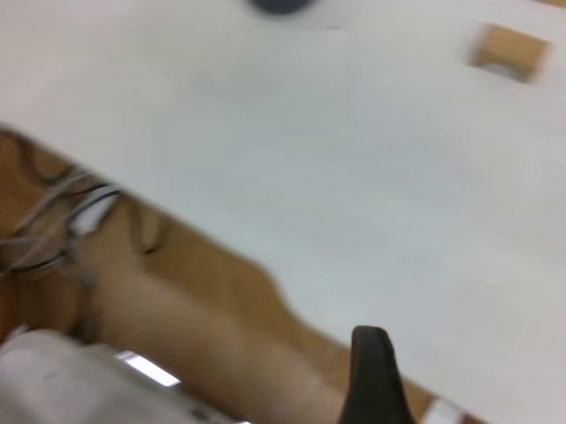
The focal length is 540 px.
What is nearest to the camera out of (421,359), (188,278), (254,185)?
(421,359)

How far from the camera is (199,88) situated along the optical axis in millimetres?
536

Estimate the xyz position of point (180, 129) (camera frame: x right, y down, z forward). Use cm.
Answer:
(-9.5, -8.5, 52.3)

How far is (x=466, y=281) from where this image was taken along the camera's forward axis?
452mm

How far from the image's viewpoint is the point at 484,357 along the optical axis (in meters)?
0.432

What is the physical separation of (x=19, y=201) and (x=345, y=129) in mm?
1372

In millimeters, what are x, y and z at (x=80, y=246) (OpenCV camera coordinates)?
(-548, 83, 1500)

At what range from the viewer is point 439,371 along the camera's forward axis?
0.431 m

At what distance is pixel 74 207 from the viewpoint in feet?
5.104

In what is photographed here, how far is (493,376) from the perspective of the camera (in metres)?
0.427

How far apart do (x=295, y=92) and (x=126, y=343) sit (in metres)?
1.067

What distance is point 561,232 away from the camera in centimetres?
45.7

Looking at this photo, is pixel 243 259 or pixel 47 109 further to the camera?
pixel 47 109

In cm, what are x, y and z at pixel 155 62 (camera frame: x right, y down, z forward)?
(-12.5, -15.8, 55.0)

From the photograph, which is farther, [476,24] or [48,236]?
[48,236]

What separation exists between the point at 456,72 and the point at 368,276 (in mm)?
216

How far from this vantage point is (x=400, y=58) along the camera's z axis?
52.4 cm

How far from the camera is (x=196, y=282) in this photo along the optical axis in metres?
1.420

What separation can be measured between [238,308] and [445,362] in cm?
98.6

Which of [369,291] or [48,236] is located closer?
[369,291]

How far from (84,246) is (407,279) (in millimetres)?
1228

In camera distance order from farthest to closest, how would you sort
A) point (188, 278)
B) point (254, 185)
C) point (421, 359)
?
1. point (188, 278)
2. point (254, 185)
3. point (421, 359)
